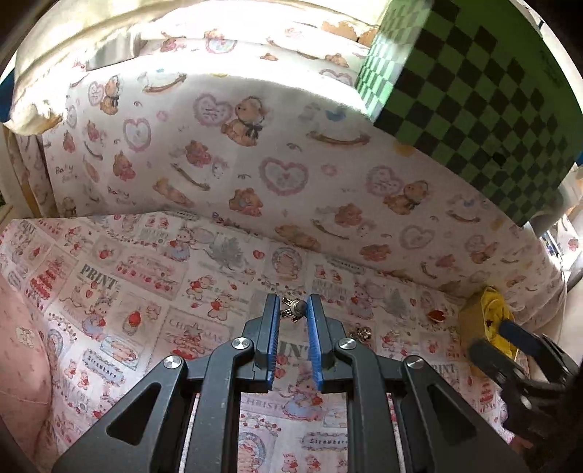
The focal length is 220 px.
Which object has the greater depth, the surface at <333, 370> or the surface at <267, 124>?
The surface at <267, 124>

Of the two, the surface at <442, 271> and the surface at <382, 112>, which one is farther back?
The surface at <442, 271>

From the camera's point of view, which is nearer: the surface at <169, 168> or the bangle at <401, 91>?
Not in the image

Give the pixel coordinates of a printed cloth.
<120, 291>

